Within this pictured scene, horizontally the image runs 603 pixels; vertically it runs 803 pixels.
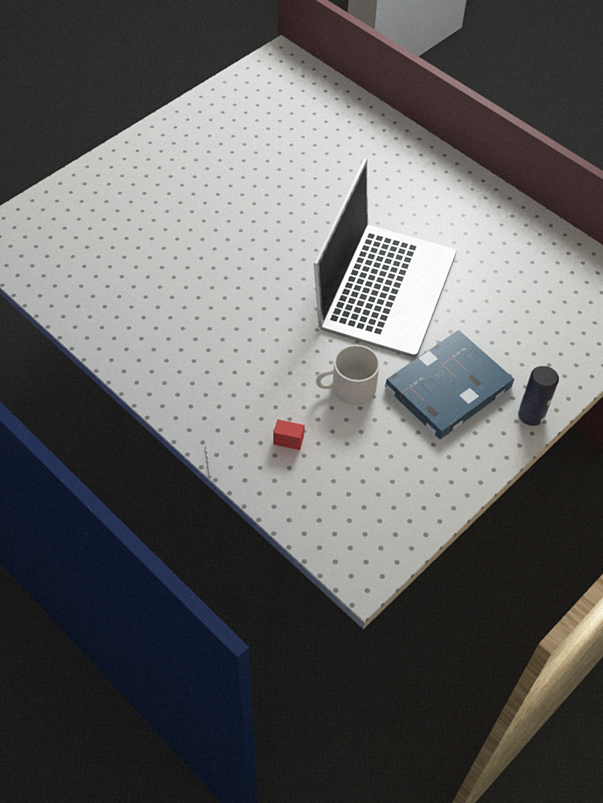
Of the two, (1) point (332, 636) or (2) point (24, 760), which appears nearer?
(2) point (24, 760)

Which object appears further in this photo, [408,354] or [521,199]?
[521,199]

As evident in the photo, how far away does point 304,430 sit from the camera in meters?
2.027

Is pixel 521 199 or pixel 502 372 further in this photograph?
pixel 521 199

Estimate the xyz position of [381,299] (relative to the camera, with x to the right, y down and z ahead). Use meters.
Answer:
(0.169, -0.215, 2.230)

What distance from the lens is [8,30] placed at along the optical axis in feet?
12.228

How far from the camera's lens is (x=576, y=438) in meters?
2.814

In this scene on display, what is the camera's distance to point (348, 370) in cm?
213.5

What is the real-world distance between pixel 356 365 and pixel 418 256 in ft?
1.090

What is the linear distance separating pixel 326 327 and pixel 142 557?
0.855 m

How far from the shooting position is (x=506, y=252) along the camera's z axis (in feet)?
7.638

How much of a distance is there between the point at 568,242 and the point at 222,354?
2.671 ft

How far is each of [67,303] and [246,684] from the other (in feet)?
3.393

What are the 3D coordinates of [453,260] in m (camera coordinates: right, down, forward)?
(0.329, -0.305, 2.303)

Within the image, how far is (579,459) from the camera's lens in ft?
9.117

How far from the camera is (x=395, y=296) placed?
7.334 ft

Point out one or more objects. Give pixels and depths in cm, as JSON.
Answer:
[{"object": "box", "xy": [449, 383], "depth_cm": 209.0}, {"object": "laptop", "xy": [377, 278], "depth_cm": 226.1}]

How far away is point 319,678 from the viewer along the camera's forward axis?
243.2cm
